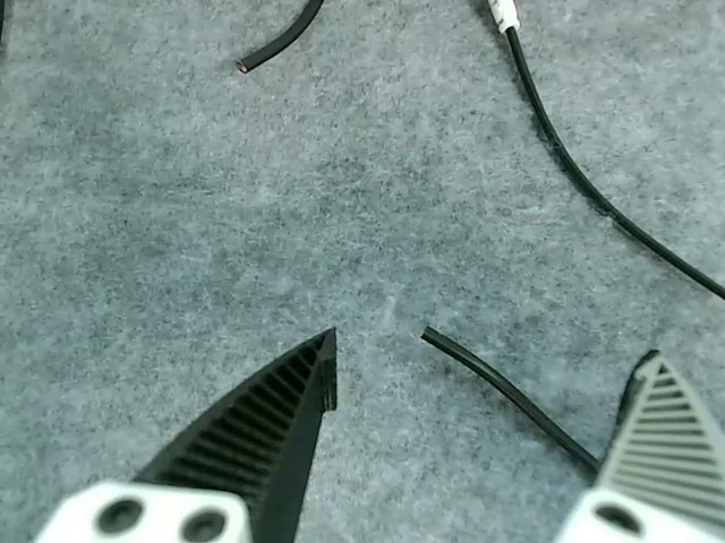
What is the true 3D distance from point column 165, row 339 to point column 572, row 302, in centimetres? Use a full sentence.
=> The direct distance between point column 165, row 339 and point column 572, row 302 works out to 15.3 cm.
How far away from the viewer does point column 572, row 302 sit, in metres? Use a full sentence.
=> The z-distance from the camera to point column 572, row 302 is 0.184 m.
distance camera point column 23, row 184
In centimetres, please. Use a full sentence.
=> Relative to the camera, point column 23, row 184 sits at a depth of 21.4 cm.
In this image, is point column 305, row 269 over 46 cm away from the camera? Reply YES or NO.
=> NO.
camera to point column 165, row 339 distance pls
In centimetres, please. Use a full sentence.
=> From where the picture was taken, point column 165, row 339 is about 19.9 cm away.
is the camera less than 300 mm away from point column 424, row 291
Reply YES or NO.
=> YES.
